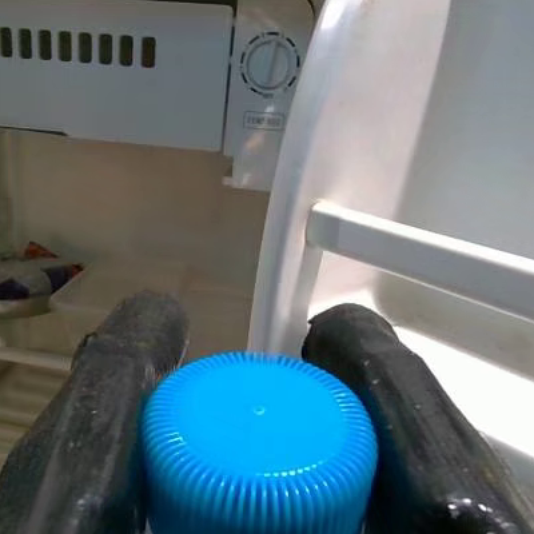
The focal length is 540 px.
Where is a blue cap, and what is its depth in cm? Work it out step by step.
Position in the image: (256, 469)
Endpoints: (146, 474), (374, 474)
Size in the image = 374 − 146 = 228 px
Physical size ≈ 2.7 cm
Distance = focal length × physical size ÷ size in the image = 540 × 2.7 ÷ 228 = 6.4 cm
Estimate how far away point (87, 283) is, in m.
0.57
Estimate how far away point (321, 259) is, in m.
0.18
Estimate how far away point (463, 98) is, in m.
0.18
